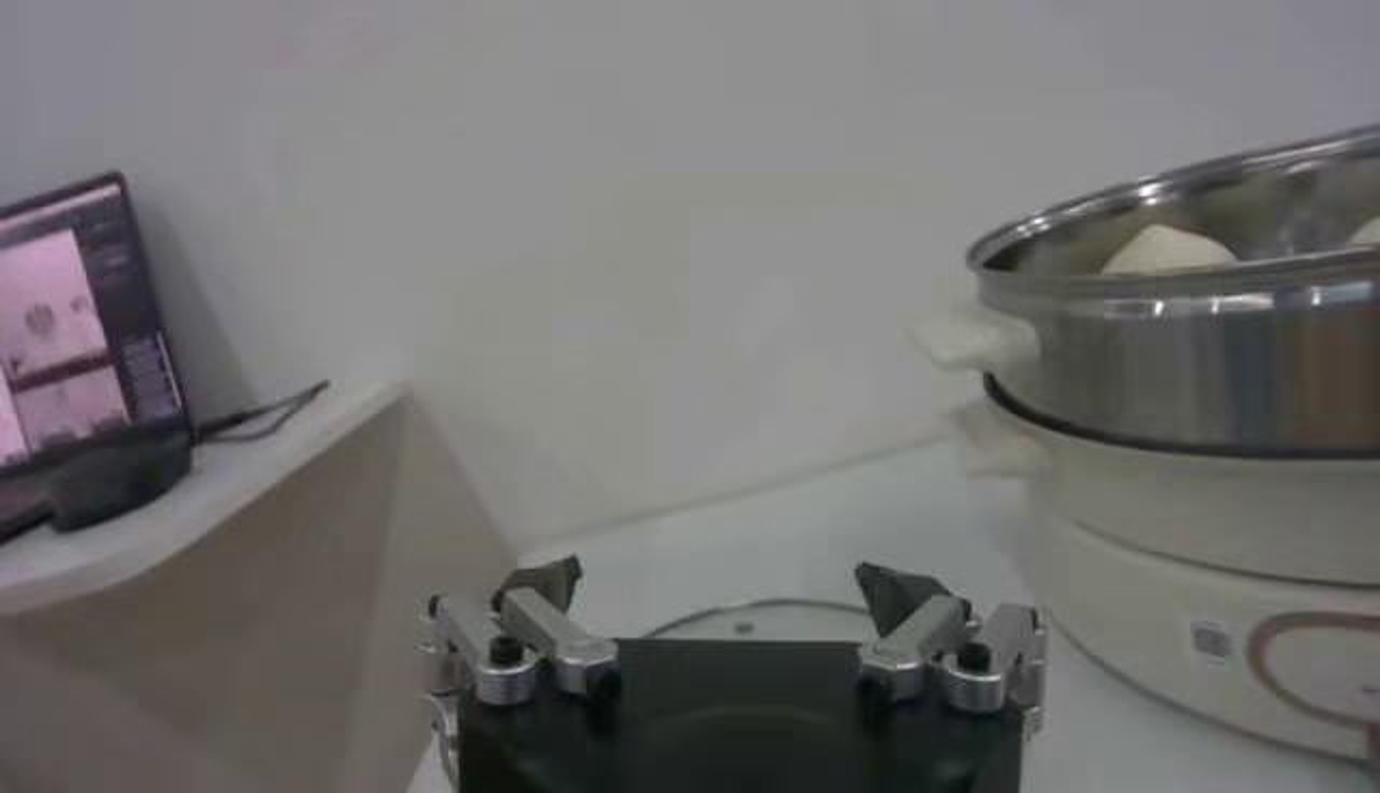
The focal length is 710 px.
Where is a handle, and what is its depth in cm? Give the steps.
Pixel: (975, 339)
Endpoints: (913, 337), (1038, 337)
Apparent size = 1038 - 913 = 125 px
Physical size ≈ 6.2 cm
Depth = focal length * physical size / apparent size = 710 * 6.2 / 125 = 35.2 cm
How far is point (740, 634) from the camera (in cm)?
48.4
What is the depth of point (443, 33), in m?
0.602
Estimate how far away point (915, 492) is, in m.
0.597
